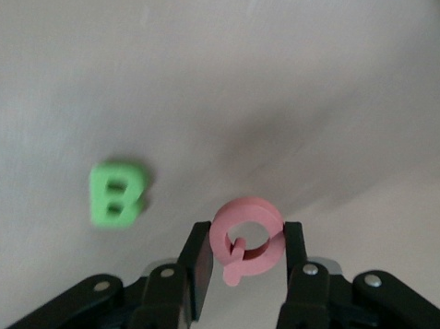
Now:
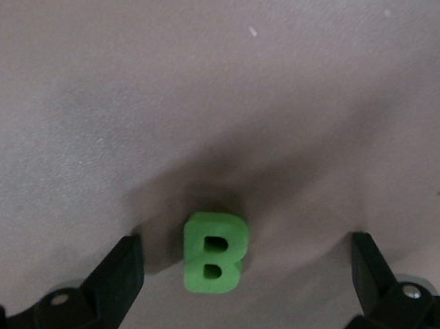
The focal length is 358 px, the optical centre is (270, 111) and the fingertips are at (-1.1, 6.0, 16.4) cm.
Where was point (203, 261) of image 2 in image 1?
[106, 201]
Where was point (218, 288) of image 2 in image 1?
[119, 223]
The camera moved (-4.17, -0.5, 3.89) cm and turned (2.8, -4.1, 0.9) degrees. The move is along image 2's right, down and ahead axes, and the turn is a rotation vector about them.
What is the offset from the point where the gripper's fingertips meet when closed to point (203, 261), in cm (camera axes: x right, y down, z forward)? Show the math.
Match in image 1: (106, 201)
Lens distortion: small
Corrected for the turn = (106, 201) rotated by (-2.8, 4.1, -0.9) degrees = (136, 219)
Parallax in x = 136 - 203 = -67 px
Pixels from centre = 136 - 270 = -134 px
Depth = (focal length * move right - pixels from centre * move ahead) / parallax = (358 * (-4.17) - (-134) * 3.89) / (-67) = (-1492.86 - (-521.26)) / (-67) = -971.6 / (-67) = 14.5 cm
Right of the camera = (x - centre x) * depth / focal length = (203 - 270) * 14.5 / 358 = -2.7 cm
Down from the camera = (y - centre y) * depth / focal length = (261 - 111) * 14.5 / 358 = 6.1 cm
From the fingertips = (right, down, depth) - fingertips = (-2.7, 6.1, 14.5) - (-1.1, 6.0, 16.4) = (-1.6, 0.1, -1.9) cm
Between the fingers? yes
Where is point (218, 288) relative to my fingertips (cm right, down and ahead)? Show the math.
Match in image 1: (119, 223)
Lens distortion: small
Corrected for the turn = (119, 223) rotated by (-2.8, 4.1, -0.9) degrees = (148, 241)
Parallax in x = 148 - 218 = -70 px
Pixels from centre = 148 - 270 = -122 px
Depth = (focal length * move right - pixels from centre * move ahead) / parallax = (358 * (-4.17) - (-122) * 3.89) / (-70) = (-1492.86 - (-474.58)) / (-70) = -1018.28 / (-70) = 14.5 cm
Right of the camera = (x - centre x) * depth / focal length = (218 - 270) * 14.5 / 358 = -2.1 cm
Down from the camera = (y - centre y) * depth / focal length = (288 - 111) * 14.5 / 358 = 7.2 cm
From the fingertips = (right, down, depth) - fingertips = (-2.1, 7.2, 14.5) - (-1.1, 6.0, 16.4) = (-1.0, 1.2, -1.9) cm
Between the fingers? maybe
